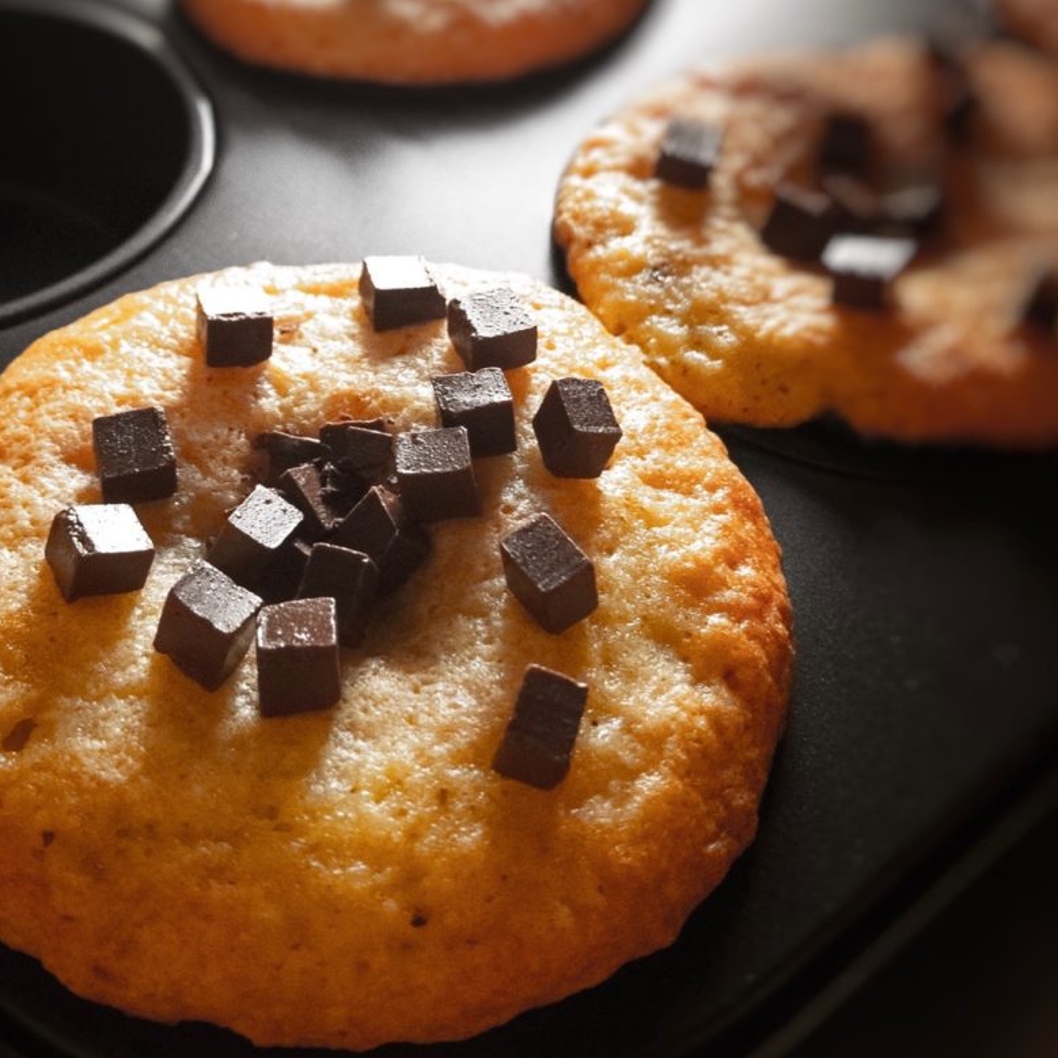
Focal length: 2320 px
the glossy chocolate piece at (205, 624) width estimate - 9 mm.
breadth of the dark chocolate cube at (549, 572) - 8 mm.
